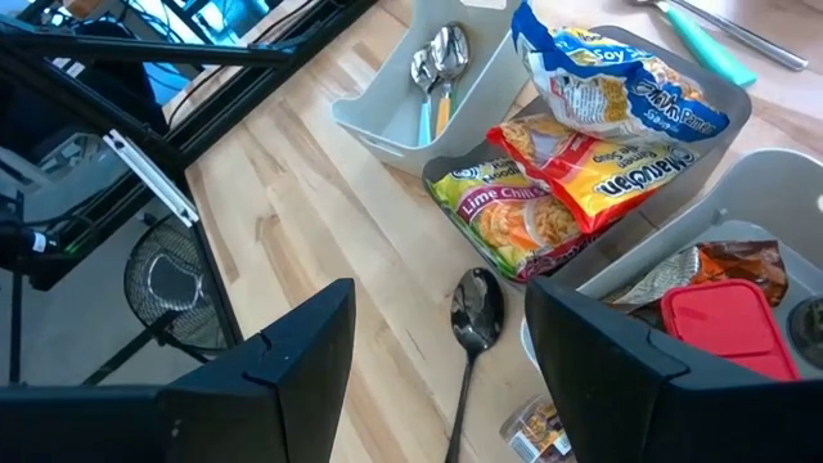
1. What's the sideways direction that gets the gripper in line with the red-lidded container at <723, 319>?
right
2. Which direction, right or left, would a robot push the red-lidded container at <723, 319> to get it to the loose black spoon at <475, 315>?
left
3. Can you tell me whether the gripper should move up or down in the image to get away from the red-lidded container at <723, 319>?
up
